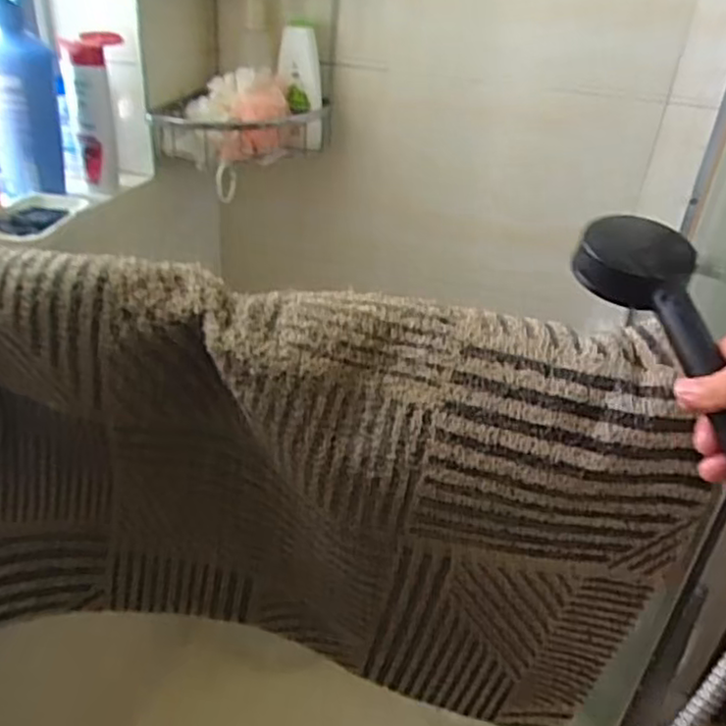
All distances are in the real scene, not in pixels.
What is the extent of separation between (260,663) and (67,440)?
0.751m

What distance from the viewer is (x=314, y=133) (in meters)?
1.002

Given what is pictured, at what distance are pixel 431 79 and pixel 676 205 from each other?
382mm

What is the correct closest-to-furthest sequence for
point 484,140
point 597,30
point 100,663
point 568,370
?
point 568,370, point 597,30, point 484,140, point 100,663

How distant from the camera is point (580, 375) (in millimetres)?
553

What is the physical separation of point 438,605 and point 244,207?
0.650 meters

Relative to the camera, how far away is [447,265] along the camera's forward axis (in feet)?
3.590

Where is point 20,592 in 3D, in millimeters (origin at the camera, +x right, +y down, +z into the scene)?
(-383, 256, 759)

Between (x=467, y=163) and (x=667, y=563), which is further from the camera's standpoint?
(x=467, y=163)

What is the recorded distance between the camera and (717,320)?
0.853 metres

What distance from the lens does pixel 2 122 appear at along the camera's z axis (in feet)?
2.538

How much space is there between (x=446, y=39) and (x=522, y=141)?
0.176 meters

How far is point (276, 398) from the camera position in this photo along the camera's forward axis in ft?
1.880

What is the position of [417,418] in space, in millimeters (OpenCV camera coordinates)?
(45, 46, 568)

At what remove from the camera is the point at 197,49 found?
0.984m

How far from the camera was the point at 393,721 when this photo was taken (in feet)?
3.988

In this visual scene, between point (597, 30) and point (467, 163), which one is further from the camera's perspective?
point (467, 163)

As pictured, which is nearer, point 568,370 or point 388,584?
point 568,370

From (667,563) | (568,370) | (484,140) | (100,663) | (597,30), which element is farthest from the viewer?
(100,663)

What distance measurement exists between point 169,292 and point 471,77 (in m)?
0.588

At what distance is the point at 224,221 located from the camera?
104.5 centimetres

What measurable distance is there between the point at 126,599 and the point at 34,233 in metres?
0.437

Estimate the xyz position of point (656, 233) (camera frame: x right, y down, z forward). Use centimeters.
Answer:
(22.6, -9.9, 52.2)
